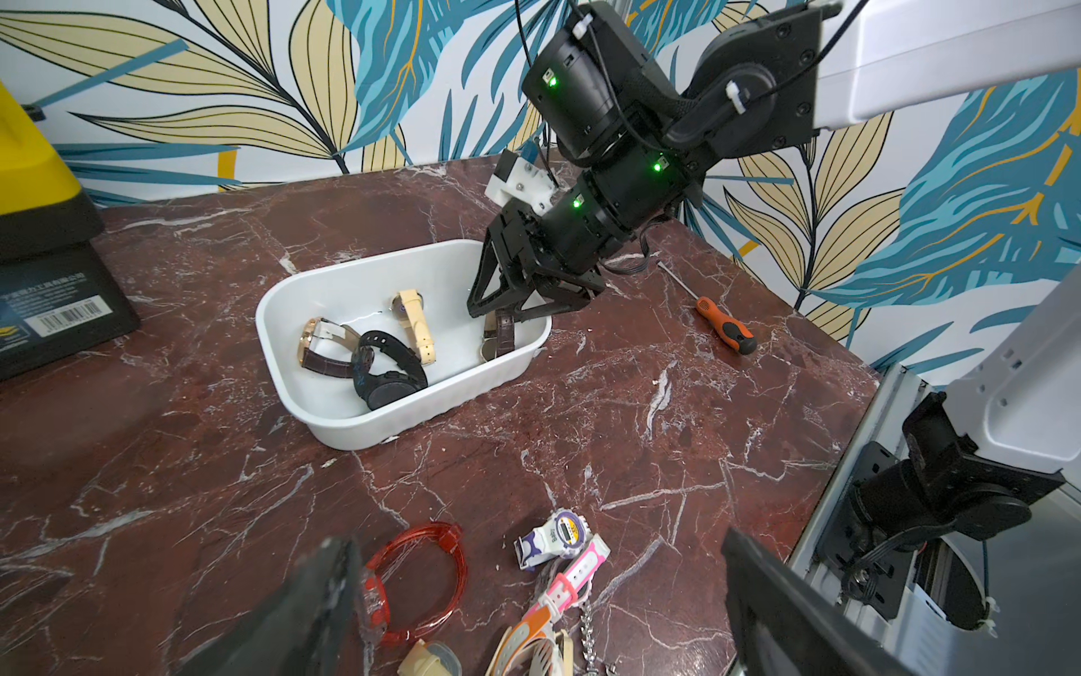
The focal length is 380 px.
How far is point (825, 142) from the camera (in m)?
0.576
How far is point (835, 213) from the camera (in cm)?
59.8
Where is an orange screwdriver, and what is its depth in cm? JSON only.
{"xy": [725, 325], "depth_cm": 52.7}
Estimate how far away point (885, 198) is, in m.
0.547
